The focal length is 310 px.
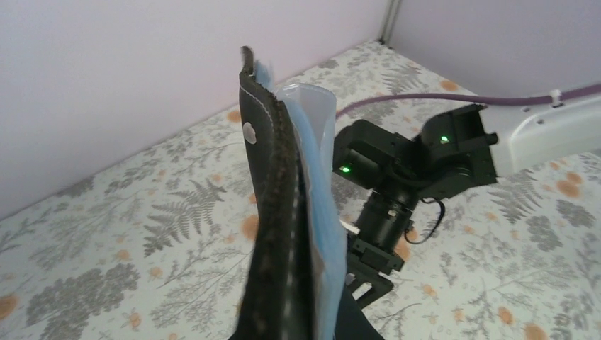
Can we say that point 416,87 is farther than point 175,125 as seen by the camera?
Yes

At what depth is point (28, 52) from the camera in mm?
365

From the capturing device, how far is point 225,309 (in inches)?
15.76

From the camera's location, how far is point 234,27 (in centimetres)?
54.7

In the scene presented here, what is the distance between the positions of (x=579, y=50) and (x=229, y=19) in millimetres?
713

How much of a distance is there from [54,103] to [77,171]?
0.131 metres

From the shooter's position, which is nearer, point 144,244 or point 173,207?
point 144,244

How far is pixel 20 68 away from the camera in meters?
0.370

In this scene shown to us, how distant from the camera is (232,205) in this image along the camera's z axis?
0.502 m

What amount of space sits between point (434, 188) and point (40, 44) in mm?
489

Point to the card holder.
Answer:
(273, 212)

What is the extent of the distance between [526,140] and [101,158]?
1.948 feet

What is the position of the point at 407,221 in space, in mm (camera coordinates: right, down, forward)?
(121, 60, 349)

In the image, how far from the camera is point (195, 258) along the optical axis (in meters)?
0.441

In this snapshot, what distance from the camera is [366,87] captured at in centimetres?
74.0

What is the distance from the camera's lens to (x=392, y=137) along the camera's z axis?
1.118 feet

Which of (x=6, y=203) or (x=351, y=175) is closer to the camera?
(x=351, y=175)

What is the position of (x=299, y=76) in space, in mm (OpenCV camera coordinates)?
(-6, -227, 749)
